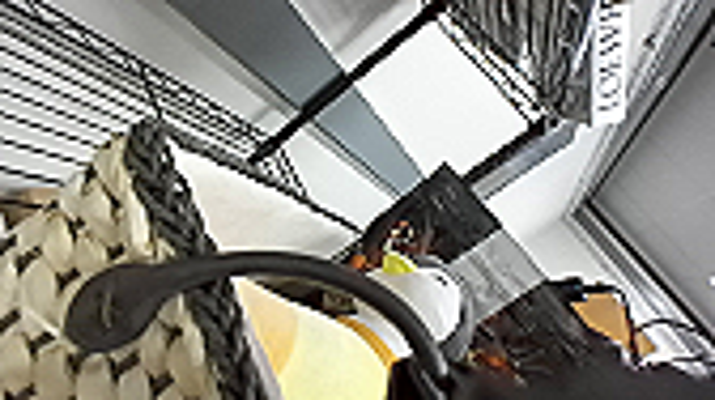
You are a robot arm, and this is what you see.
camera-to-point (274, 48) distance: 24.6 inches
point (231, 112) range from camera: 30.0 inches
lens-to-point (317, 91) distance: 29.4 inches
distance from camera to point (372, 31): 29.7 inches
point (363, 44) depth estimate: 30.3 inches
